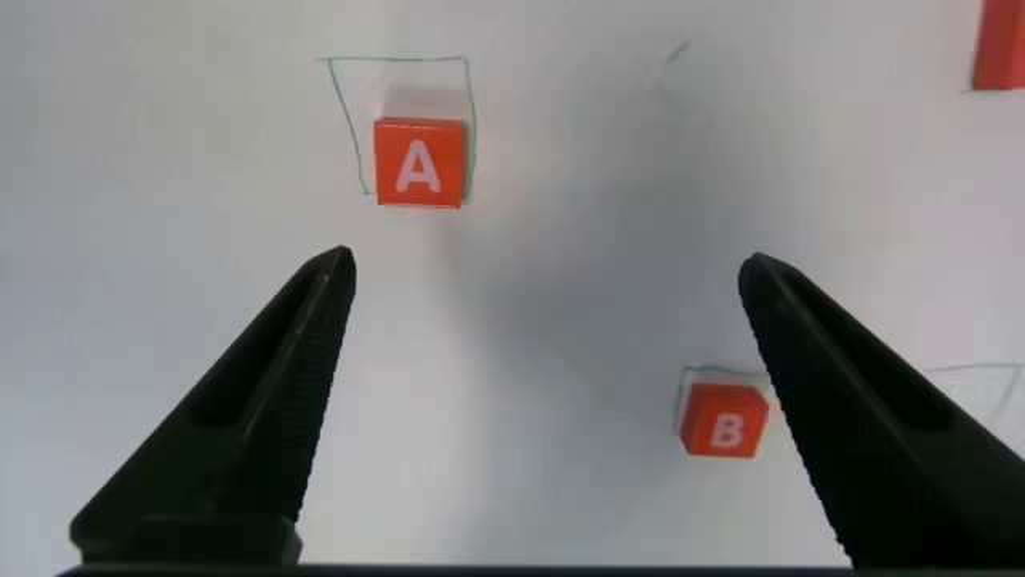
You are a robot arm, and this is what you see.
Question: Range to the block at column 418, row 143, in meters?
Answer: That's 0.177 m.

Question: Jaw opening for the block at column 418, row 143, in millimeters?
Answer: It measures about 31 mm.

